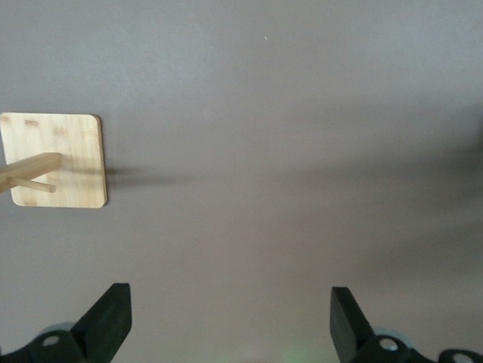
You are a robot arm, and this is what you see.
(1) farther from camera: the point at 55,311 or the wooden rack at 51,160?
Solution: The point at 55,311 is deeper.
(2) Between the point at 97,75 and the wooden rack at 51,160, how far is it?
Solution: Around 0.155 m.
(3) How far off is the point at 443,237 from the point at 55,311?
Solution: Best guess: 0.750 m.
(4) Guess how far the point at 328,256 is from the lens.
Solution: Its depth is about 0.620 m.
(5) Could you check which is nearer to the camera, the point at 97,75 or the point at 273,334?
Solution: The point at 97,75 is closer.
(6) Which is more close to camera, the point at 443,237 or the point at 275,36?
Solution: That's the point at 275,36.
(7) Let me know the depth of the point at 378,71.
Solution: 0.530 m, roughly.
